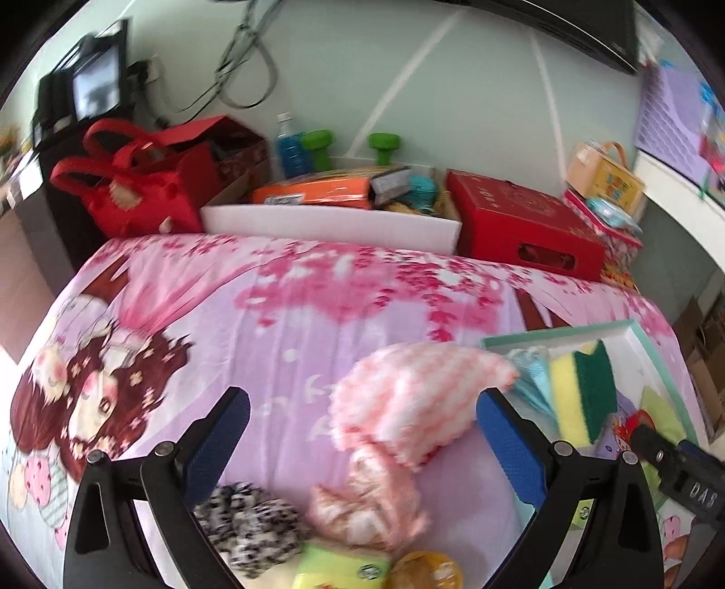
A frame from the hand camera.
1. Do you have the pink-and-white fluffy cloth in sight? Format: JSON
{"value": true}
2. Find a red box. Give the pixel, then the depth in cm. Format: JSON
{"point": [525, 226], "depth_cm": 41}
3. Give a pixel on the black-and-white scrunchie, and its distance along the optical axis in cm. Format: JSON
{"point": [244, 520], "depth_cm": 12}
